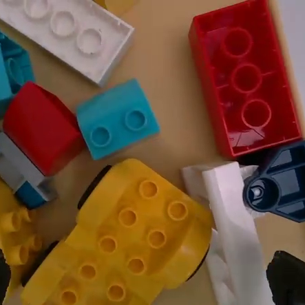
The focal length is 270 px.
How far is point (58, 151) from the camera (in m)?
0.123
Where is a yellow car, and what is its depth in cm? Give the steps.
Pixel: (124, 241)
Edges: (71, 230), (159, 293)
Apparent size = sqrt((159 - 71)^2 + (293 - 230)^2) = 108 px
Actual size: about 5.1 cm
Distance from the camera = focal length * actual size / apparent size = 270 * 5.1 / 108 = 12.8 cm
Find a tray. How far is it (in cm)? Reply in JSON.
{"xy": [175, 117], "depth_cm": 14.3}
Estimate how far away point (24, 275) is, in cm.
13.3
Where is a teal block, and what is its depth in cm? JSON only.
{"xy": [118, 119], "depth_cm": 11.7}
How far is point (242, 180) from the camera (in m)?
0.105
